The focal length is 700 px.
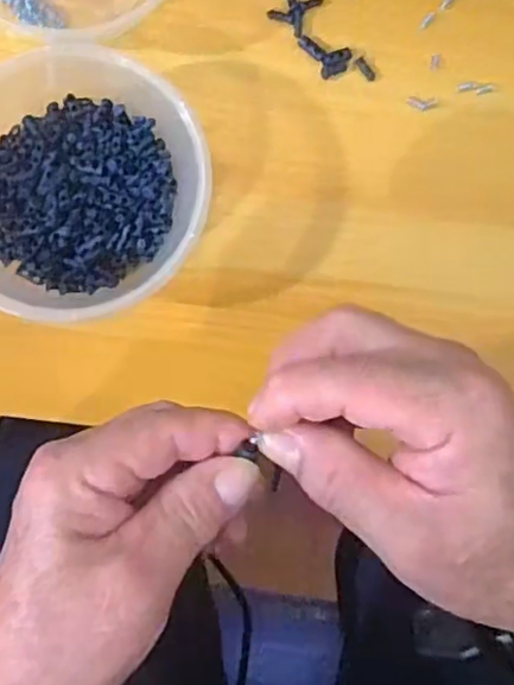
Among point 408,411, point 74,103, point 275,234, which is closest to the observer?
point 408,411

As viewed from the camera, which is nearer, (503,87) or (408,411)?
(408,411)

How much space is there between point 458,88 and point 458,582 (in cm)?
29.8

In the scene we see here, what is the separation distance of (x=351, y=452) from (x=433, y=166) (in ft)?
0.770

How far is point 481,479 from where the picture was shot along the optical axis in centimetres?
23.8

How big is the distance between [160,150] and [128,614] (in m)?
0.240

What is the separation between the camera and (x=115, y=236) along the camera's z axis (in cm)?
38.5

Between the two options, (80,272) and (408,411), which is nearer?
(408,411)

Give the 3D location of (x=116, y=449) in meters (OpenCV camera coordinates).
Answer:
(-0.050, 0.036, 0.257)

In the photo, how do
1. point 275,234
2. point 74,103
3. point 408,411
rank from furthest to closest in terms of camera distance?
point 275,234
point 74,103
point 408,411

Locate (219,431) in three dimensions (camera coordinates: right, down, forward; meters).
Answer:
(-0.015, 0.031, 0.273)

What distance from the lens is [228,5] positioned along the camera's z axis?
0.409 m

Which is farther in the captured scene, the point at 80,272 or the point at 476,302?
the point at 476,302

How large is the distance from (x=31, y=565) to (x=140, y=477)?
0.044 metres

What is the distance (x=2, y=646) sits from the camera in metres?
0.243

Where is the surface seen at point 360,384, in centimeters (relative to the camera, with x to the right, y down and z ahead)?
(3.3, 1.2, 24.3)

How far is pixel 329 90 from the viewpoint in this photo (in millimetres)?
418

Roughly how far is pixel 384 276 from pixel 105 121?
7.45 inches

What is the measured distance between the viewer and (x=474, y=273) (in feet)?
1.428

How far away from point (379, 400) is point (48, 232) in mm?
218

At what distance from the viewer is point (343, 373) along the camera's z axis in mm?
244

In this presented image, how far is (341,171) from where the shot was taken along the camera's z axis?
42.0cm

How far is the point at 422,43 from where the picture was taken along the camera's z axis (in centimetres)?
42.2
